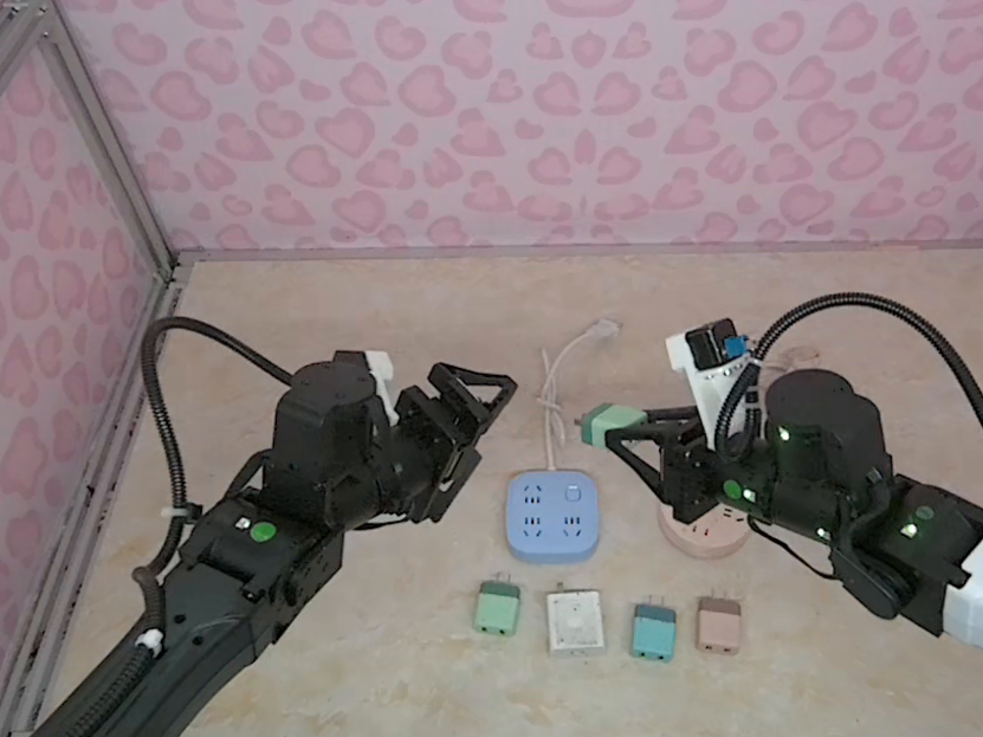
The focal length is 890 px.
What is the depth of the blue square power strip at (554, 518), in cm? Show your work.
Opposite edges: (554, 471), (554, 564)
True size: about 9.8 cm
Apparent size = 564 - 471 = 93 px
Depth = focal length * true size / apparent size = 890 * 9.8 / 93 = 93.8 cm
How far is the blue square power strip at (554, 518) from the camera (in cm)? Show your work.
Opposite edges: (508, 518), (601, 518)
True size: about 10.0 cm
Apparent size = 601 - 508 = 93 px
Depth = focal length * true size / apparent size = 890 * 10.0 / 93 = 95.7 cm
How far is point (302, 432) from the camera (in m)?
0.576
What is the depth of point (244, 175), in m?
1.170
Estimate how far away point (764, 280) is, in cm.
120.6
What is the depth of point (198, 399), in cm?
108.9
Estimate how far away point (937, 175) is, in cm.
118.4
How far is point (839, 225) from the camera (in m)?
1.247
